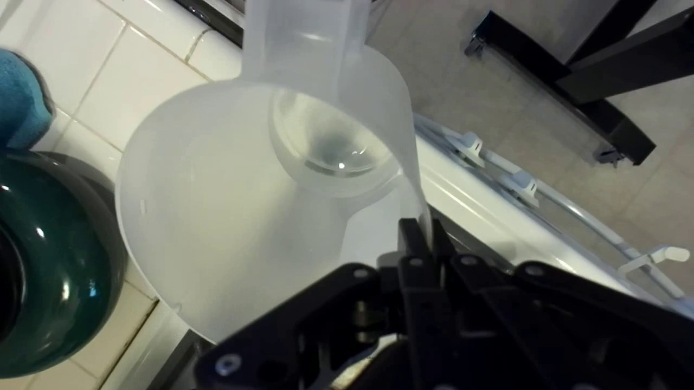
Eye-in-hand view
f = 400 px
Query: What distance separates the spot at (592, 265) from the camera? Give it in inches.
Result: It's roughly 15.1 in from the lens.
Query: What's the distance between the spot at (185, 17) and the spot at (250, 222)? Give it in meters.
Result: Looks like 0.264 m.
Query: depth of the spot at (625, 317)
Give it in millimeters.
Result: I'd say 99 mm.
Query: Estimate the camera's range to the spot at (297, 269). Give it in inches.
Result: Somewhere near 9.1 in.
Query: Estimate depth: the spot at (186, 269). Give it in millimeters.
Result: Approximately 202 mm.
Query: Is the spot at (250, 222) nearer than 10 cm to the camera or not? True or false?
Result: false
